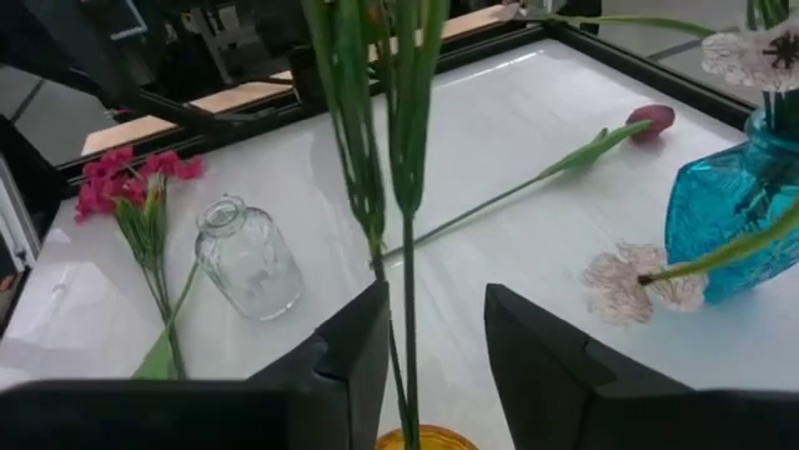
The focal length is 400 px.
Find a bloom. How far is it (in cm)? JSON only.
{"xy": [683, 294], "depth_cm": 12.7}
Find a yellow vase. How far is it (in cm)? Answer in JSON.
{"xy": [437, 433], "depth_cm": 17.9}
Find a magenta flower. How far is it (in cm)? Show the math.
Position in the image: (656, 113)
Edges: (647, 105), (656, 138)
Size in the image = sqrt((656 - 647)**2 + (138 - 105)**2) = 34 px
Real size ~ 3.4 cm
Depth = focal length * real size / size in the image = 400 * 3.4 / 34 = 40.0 cm
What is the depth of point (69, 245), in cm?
43.6
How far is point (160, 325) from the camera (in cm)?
34.0
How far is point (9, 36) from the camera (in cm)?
15.0
